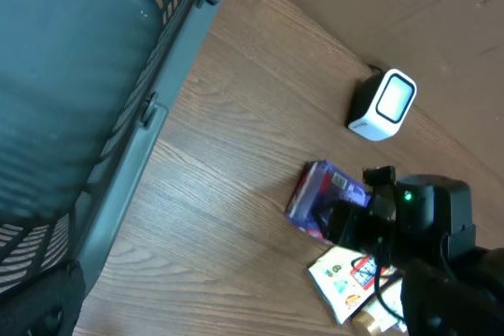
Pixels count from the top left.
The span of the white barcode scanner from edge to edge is 11 centimeters.
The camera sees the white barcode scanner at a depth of 57 centimeters.
